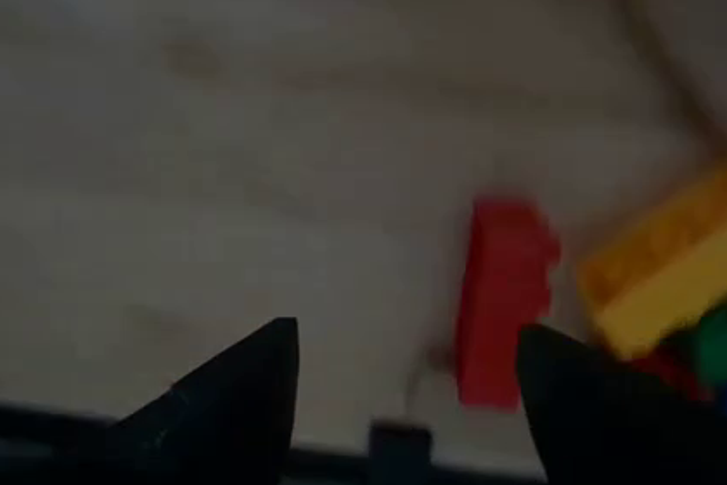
<question>From the camera's view, is it untrue that the yellow brick located at (693,258) is not to the right of the red brick located at (504,319)?</question>
<answer>yes</answer>
<question>To push the yellow brick located at (693,258) toward the gripper, which side of it should your hand go on, right or left, as seen from the camera?</question>
<answer>right</answer>
